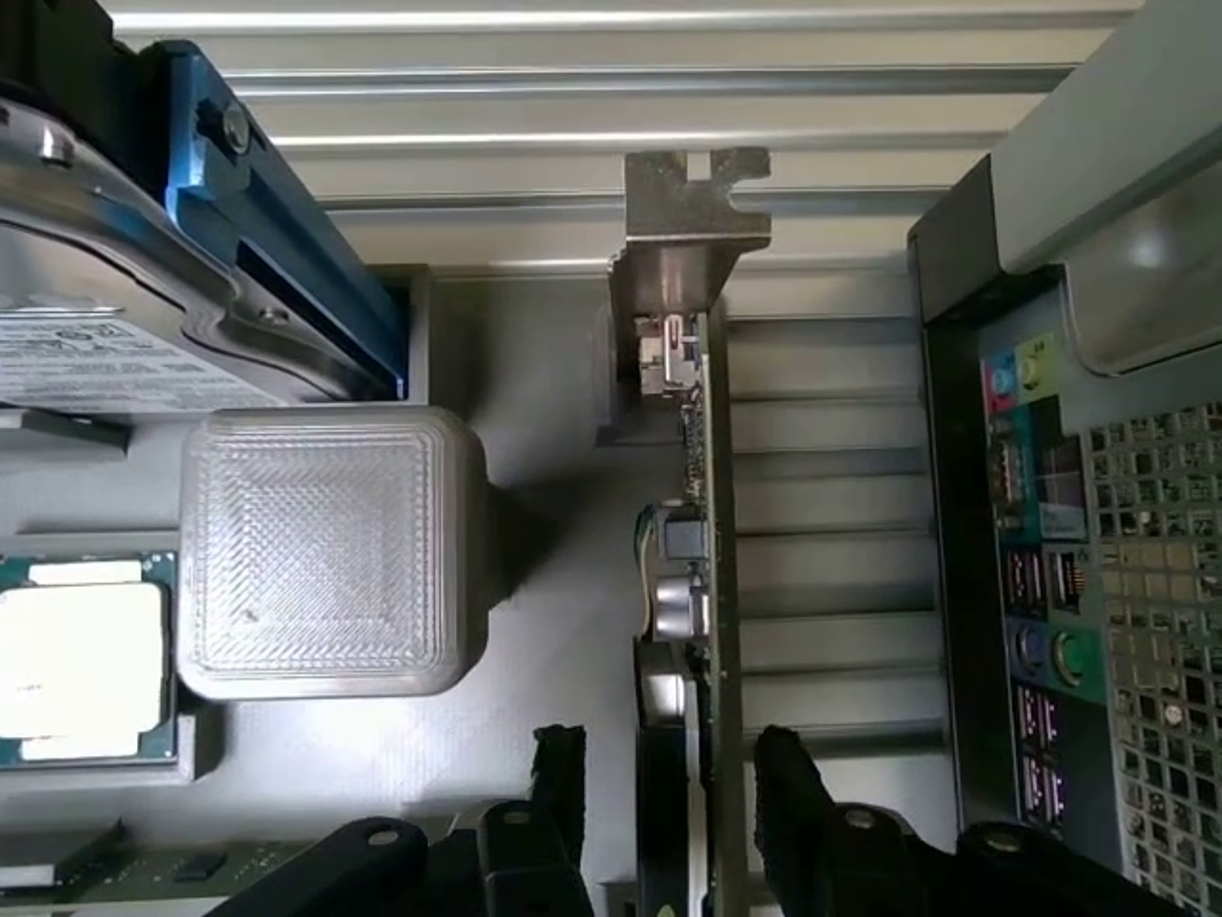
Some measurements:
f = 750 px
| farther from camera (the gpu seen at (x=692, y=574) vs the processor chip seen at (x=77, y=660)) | the processor chip |
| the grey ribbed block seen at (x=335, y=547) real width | 2.9 cm |
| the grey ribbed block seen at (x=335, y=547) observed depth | 7.1 cm |
